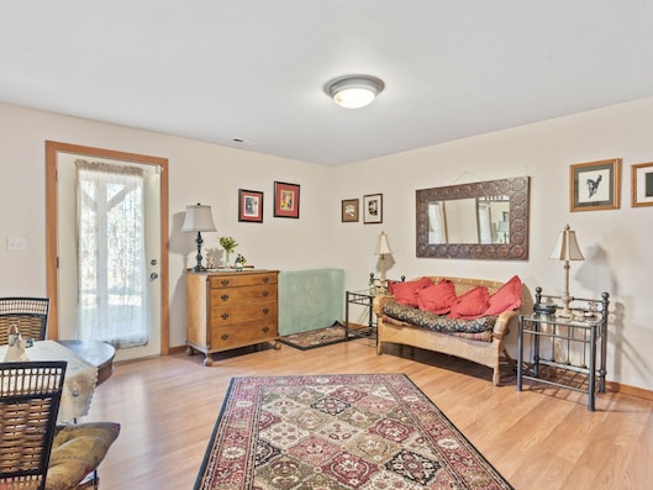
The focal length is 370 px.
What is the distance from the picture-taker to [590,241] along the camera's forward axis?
11.0 ft

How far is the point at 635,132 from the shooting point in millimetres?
3114

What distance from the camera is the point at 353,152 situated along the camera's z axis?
189 inches

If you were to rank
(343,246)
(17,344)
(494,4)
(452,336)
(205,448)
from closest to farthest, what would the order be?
1. (17,344)
2. (494,4)
3. (205,448)
4. (452,336)
5. (343,246)

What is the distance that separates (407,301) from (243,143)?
8.59ft

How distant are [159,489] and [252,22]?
2405mm

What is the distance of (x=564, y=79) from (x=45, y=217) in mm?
4276

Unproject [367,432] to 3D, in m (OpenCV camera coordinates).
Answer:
(0.26, 1.21, 2.41)

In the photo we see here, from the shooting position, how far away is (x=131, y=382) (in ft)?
10.4

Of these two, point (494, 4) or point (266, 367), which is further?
point (266, 367)

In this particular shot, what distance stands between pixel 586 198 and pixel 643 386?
158 centimetres

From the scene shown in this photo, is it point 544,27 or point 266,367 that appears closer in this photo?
point 544,27

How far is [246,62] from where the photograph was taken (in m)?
2.31

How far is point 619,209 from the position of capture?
3203 millimetres

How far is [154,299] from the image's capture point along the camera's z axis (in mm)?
3880

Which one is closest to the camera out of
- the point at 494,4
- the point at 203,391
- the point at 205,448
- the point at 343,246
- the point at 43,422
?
the point at 43,422

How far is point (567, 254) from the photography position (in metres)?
3.17

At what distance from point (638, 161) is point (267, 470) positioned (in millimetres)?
3570

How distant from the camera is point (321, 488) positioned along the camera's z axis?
1855 mm

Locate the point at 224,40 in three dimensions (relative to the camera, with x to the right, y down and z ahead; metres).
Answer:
(-0.58, -1.15, 2.05)

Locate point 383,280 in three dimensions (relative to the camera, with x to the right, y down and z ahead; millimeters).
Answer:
(705, 451, 4716)

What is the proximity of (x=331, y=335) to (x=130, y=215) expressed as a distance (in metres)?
2.79
